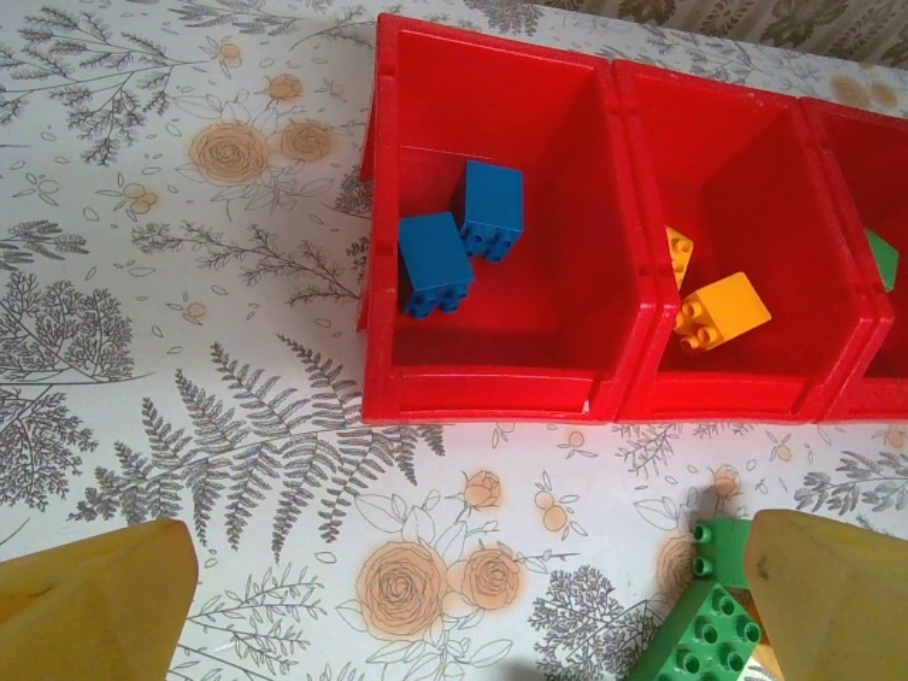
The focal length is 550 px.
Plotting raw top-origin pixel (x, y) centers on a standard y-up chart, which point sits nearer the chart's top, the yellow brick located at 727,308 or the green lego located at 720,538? the green lego
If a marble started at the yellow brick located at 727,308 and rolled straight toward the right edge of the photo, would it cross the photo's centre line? no
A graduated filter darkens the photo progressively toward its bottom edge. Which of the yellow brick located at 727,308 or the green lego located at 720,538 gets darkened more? the green lego
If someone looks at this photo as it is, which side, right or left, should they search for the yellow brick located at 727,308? right
